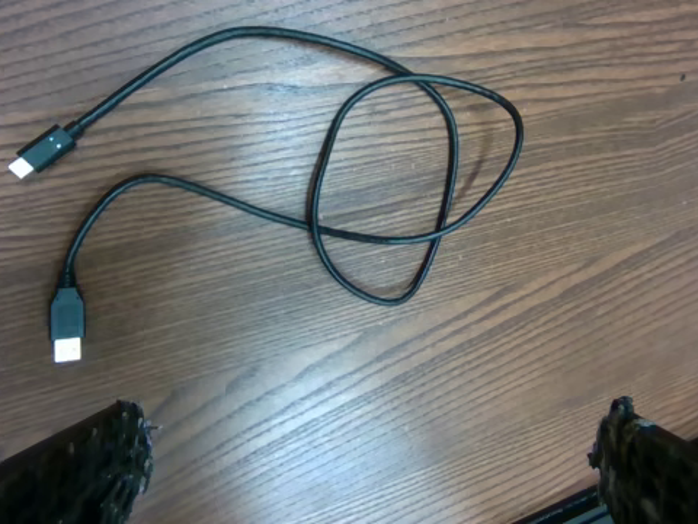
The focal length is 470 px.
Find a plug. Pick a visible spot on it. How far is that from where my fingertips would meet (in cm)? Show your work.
Where the fingertips would meet: at (373, 430), depth: about 9.5 cm
Plug: at (67, 307), depth: about 24.1 cm
Ahead = object depth - fingertip depth = 24.1 - 9.5 = 14.6 cm
Right of the fingertips: about -15.9 cm
Down from the fingertips: about -1.0 cm
Straight-line distance = sqrt(ahead^2 + right^2 + down^2) = sqrt(14.6^2 + (-15.9)^2 + (-1.0)^2) = 21.6 cm
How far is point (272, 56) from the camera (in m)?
0.254
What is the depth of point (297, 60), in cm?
25.8
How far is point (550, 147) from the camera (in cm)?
31.9
